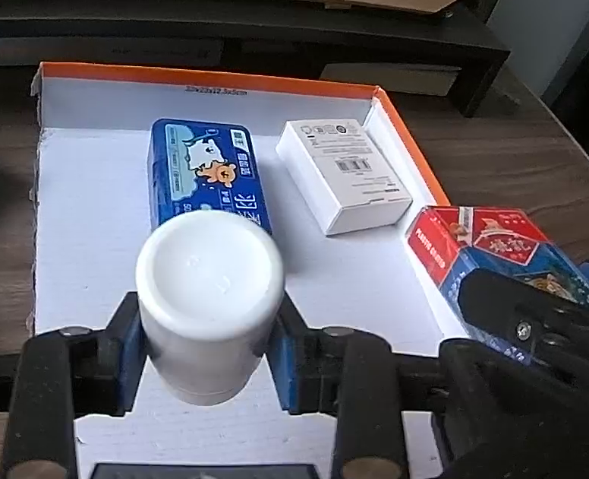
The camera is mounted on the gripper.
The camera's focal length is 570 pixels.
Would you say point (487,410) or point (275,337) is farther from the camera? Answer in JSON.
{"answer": "point (275,337)"}
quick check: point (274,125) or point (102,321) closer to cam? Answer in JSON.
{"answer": "point (102,321)"}
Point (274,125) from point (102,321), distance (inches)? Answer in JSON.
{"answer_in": 7.1}
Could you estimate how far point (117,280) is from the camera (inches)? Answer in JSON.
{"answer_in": 10.9}
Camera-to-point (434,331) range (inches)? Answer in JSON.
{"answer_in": 12.9}
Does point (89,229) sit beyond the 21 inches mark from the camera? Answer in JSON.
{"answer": false}
